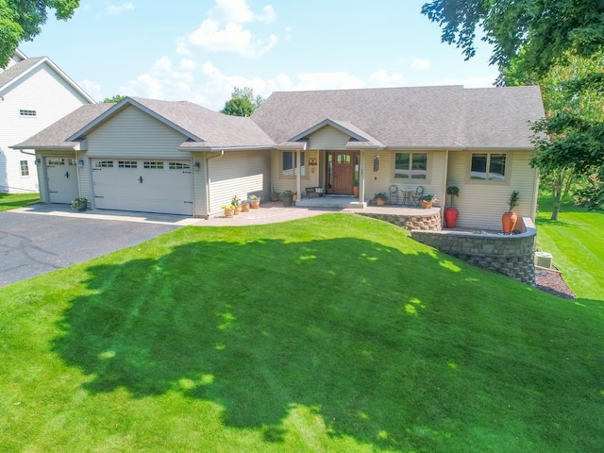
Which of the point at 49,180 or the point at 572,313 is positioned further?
the point at 49,180

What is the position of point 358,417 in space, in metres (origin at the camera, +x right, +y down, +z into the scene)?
(0.75, 2.57, 5.91)

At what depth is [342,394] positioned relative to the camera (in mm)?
6406

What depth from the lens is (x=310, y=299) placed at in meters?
9.43

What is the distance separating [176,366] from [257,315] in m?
2.07

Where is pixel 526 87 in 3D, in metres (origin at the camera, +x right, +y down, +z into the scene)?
(10.94, -6.79, 21.50)

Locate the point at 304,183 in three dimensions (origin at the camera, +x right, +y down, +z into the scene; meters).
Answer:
(0.11, -2.07, 21.19)

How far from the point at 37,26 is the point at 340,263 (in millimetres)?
25089

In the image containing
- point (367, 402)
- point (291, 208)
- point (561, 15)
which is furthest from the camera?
point (291, 208)

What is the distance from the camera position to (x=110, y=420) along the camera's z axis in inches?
222

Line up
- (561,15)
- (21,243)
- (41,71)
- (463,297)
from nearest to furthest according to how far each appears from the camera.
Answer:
(561,15) < (463,297) < (21,243) < (41,71)

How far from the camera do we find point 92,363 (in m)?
6.91

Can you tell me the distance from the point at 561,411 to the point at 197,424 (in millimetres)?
5099

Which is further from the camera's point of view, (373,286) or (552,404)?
(373,286)

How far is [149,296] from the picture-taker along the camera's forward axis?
9156mm

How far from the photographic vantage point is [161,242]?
12828mm

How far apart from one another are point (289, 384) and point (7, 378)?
4.15m

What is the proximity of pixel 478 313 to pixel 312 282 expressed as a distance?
3751 mm

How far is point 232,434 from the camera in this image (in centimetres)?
546

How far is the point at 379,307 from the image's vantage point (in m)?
9.44

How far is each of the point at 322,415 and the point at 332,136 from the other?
1409 centimetres

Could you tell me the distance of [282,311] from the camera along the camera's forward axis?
28.8 ft
